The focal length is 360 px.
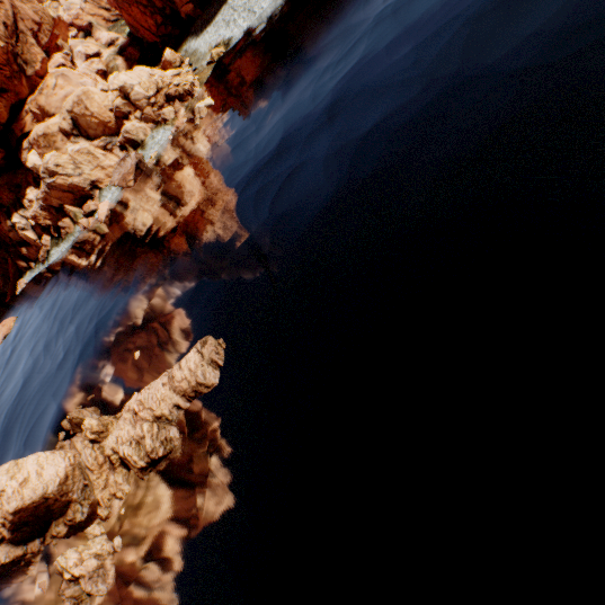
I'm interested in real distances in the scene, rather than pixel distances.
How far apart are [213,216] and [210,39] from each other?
3728 centimetres

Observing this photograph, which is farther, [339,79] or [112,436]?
[339,79]

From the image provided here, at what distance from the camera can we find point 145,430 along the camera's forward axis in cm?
1218

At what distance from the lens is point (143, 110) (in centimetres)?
3897

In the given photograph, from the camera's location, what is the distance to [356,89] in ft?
53.7

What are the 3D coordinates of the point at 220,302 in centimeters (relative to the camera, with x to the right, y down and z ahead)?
(-340, 0, 1479)

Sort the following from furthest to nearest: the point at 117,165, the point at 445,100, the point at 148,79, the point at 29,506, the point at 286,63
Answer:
the point at 148,79
the point at 117,165
the point at 286,63
the point at 29,506
the point at 445,100

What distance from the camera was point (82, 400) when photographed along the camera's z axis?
1855cm

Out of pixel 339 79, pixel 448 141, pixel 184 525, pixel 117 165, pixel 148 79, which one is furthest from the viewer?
pixel 148 79

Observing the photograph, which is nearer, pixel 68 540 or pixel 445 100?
pixel 445 100

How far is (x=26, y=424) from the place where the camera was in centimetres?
2231

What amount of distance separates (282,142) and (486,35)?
9581 millimetres

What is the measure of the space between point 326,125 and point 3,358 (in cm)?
3892

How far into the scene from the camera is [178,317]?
16440 mm

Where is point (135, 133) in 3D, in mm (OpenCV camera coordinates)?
(-18382, -18603, 39516)

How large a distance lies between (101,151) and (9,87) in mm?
14615

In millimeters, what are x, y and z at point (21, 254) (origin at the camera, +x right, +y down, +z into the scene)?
(-39421, -6805, 49885)

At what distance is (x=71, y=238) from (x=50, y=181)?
6.54m

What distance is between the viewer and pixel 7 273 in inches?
2468

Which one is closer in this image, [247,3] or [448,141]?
[448,141]

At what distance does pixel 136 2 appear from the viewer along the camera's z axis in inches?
2192

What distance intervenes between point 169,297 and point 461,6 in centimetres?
1754

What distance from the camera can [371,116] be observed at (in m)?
14.5
